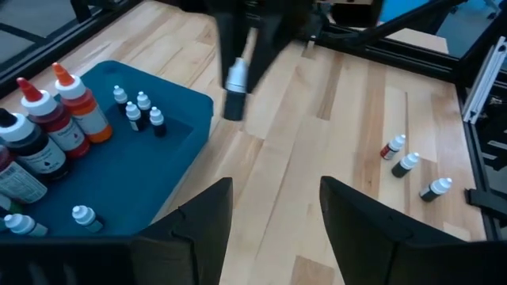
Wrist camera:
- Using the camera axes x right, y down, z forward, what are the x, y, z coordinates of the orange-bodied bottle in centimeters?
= (-20.9, -5.3, 30.0)
